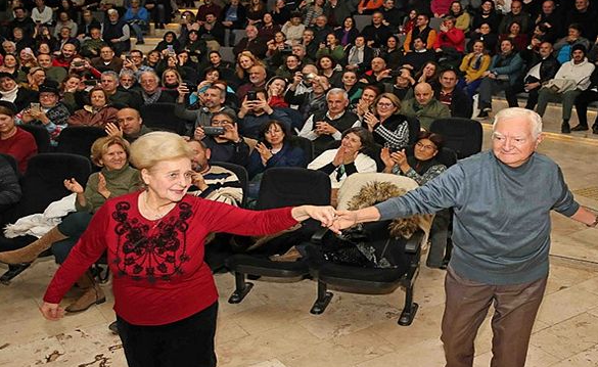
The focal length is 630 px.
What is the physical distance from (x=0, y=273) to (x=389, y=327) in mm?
2849

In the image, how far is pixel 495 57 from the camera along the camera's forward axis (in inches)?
333

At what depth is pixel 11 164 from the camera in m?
4.40

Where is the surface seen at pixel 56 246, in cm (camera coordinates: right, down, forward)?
(-155, 40, 394)

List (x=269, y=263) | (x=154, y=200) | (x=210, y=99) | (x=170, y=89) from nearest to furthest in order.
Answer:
(x=154, y=200)
(x=269, y=263)
(x=210, y=99)
(x=170, y=89)

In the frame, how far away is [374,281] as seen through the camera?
138 inches

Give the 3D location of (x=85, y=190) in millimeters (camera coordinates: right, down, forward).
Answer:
(-1400, 47, 4050)

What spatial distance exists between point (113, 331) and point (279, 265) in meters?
1.05

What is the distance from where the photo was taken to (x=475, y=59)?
8.39 m

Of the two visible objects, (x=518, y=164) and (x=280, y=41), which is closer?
(x=518, y=164)

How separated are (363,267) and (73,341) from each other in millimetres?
1734

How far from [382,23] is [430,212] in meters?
7.55

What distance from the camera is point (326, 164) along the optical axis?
4.67m

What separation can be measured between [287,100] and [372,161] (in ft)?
8.81

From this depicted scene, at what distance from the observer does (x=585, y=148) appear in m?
7.27

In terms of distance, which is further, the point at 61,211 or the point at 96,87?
the point at 96,87

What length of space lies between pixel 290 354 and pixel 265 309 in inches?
22.9

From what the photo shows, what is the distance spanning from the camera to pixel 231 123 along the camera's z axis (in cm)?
473

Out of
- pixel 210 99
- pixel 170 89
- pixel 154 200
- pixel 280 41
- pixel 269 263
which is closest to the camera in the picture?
pixel 154 200

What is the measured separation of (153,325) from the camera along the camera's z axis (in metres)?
2.23

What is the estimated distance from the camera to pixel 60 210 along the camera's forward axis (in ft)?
13.4

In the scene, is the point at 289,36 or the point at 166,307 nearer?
the point at 166,307

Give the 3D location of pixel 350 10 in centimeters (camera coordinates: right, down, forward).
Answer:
(87, -296, 1079)
